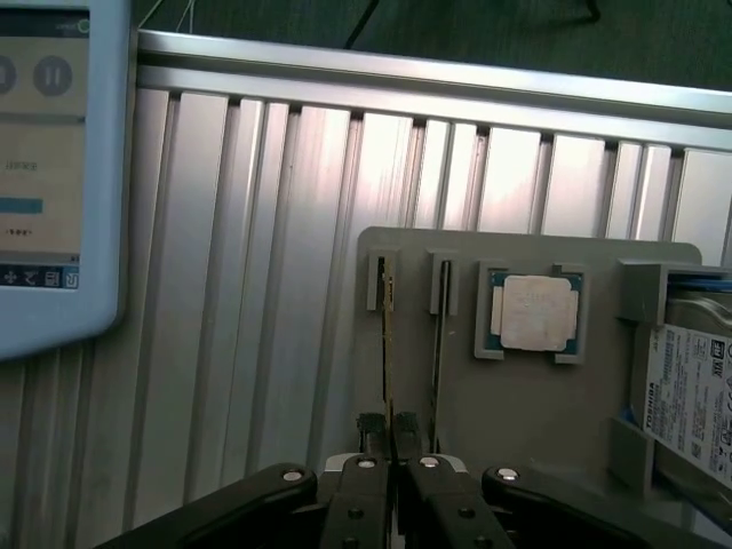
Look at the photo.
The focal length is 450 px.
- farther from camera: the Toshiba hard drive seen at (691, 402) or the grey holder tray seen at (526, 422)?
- That's the grey holder tray.
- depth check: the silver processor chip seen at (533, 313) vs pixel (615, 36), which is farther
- Pixel (615, 36), by depth.
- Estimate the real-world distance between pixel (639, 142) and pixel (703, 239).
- Roughly 7.2 centimeters in a straight line.
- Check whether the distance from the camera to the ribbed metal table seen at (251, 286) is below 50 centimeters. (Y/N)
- Y
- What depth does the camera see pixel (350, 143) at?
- Maybe 29.0 centimeters.
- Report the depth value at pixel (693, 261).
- About 26.8 centimeters from the camera.
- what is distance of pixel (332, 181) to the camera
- The depth is 28.7 centimeters.
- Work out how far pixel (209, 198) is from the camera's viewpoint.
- Roughly 29.1 centimeters from the viewpoint.
